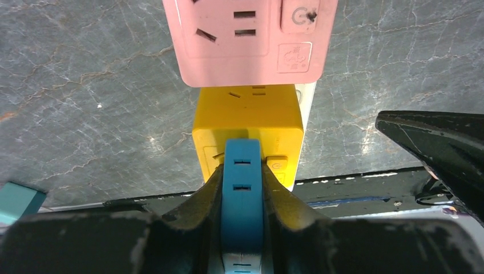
the yellow cube socket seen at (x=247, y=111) distance along gripper axis (centimeters) ... 1.3
lateral correction for the yellow cube socket (centimeters) ... right: 0.3
